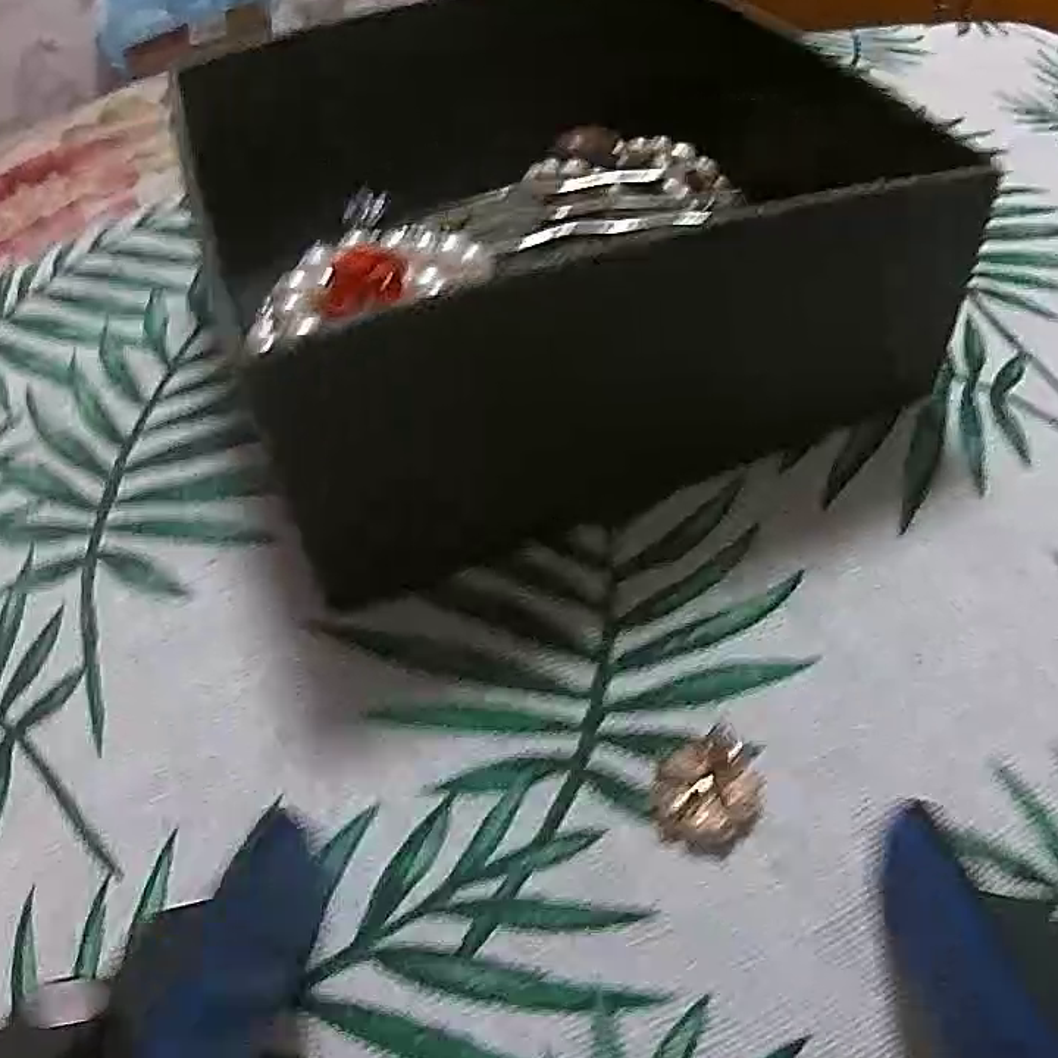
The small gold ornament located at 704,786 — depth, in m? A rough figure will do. approximately 0.13 m
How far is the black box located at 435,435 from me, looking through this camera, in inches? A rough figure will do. approximately 5 in
